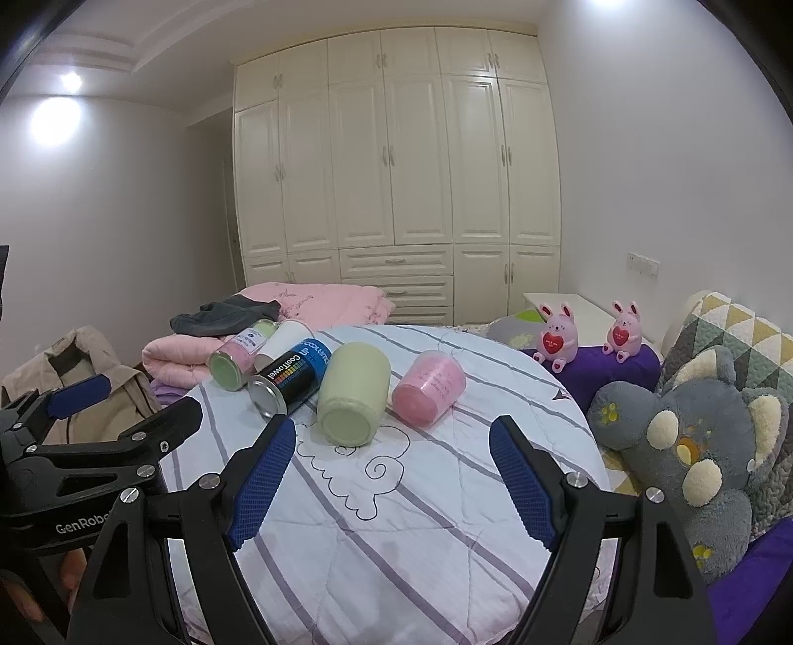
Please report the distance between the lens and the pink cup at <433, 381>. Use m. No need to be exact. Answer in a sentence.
From the viewpoint of this photo, the pink cup at <433, 381> is 0.31 metres away.
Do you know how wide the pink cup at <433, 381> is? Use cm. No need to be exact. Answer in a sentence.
The pink cup at <433, 381> is roughly 6 centimetres across.
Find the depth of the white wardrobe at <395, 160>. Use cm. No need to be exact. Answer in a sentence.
From the lens, the white wardrobe at <395, 160> is about 178 centimetres away.
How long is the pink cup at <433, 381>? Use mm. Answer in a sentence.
The estimate for the length of the pink cup at <433, 381> is 85 millimetres.
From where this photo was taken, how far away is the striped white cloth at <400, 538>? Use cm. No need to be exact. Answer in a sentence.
The camera is separated from the striped white cloth at <400, 538> by 19 centimetres.
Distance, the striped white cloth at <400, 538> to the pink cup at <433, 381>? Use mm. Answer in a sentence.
As the crow flies, the striped white cloth at <400, 538> to the pink cup at <433, 381> is 162 millimetres.
